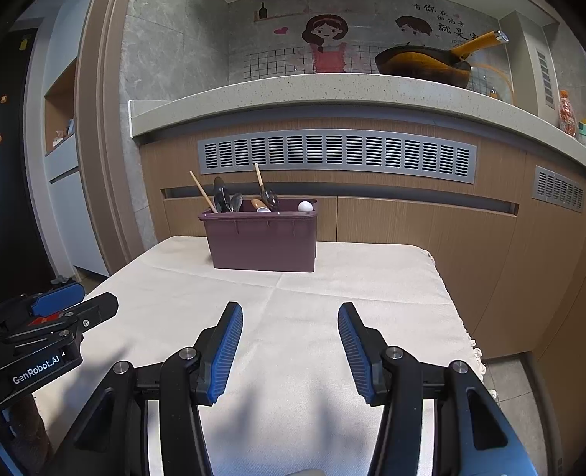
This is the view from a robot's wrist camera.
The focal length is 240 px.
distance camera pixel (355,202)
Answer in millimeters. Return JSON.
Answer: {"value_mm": 443}
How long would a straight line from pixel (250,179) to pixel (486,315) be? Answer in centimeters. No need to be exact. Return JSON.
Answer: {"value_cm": 70}
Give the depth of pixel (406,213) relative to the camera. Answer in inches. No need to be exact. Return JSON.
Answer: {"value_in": 17}
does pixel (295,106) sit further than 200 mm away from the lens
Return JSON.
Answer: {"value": true}
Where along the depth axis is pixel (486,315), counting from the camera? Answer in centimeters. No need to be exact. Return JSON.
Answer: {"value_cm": 46}
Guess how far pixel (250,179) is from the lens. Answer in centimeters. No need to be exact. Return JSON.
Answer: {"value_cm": 47}
